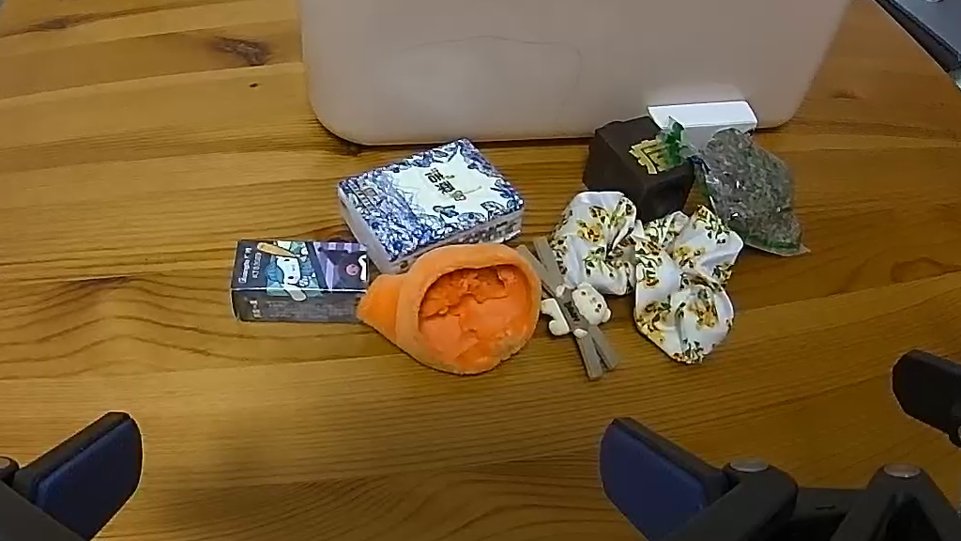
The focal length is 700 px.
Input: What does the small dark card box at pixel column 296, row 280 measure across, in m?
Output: 0.031 metres
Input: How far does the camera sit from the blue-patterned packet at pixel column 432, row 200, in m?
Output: 0.274 metres
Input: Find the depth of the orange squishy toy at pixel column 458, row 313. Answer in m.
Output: 0.248 metres
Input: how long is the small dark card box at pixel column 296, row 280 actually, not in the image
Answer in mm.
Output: 50 millimetres
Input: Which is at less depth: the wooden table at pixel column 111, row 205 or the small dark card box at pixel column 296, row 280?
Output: the small dark card box
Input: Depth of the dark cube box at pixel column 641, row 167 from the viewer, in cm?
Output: 27.4 centimetres
